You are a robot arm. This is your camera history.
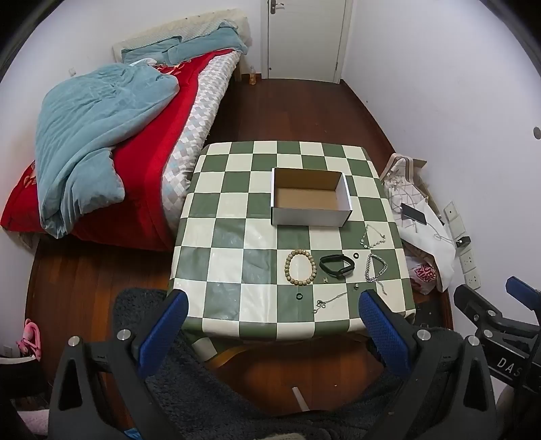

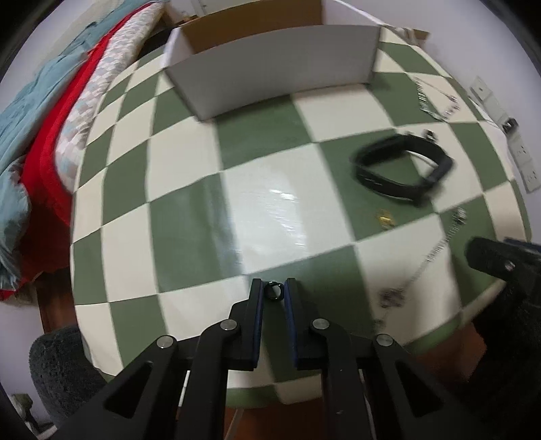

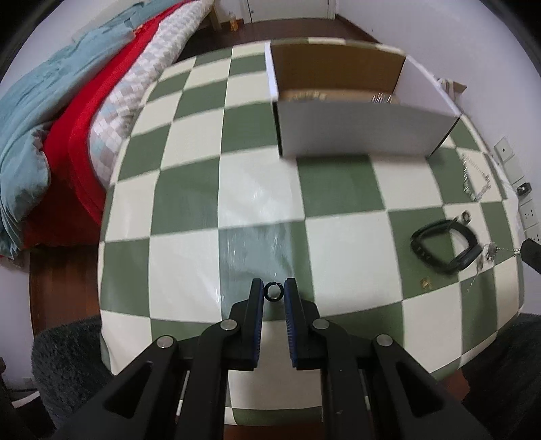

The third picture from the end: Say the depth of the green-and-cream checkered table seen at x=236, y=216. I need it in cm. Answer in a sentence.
It's about 50.3 centimetres away.

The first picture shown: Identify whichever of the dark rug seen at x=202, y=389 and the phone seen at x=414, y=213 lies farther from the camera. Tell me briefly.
the phone

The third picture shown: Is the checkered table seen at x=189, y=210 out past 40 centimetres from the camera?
nope

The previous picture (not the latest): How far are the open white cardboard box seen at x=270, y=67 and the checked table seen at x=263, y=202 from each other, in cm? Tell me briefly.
Straight line: 11.2 centimetres.

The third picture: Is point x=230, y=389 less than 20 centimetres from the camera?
yep

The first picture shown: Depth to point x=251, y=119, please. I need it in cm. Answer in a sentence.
It's 147.1 centimetres away.

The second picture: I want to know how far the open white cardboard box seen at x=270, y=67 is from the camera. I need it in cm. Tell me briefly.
12.9 centimetres.

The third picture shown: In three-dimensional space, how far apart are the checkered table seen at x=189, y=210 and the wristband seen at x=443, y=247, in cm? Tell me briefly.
About 24.8 centimetres, straight-line.

